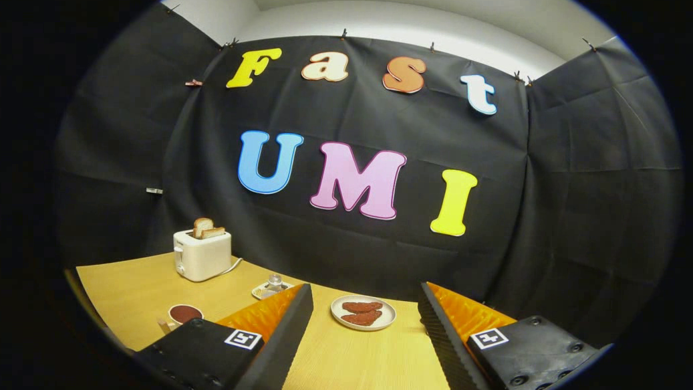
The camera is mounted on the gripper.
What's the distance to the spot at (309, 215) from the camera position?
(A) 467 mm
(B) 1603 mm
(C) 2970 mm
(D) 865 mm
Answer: D
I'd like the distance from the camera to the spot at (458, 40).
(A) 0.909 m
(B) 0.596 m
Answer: A
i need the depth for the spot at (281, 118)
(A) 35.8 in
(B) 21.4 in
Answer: A
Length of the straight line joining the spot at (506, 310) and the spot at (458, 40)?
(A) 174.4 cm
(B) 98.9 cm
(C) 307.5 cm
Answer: A
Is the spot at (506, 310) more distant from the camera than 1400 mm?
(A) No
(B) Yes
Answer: A
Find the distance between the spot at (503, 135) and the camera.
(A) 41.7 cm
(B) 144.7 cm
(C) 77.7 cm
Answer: C
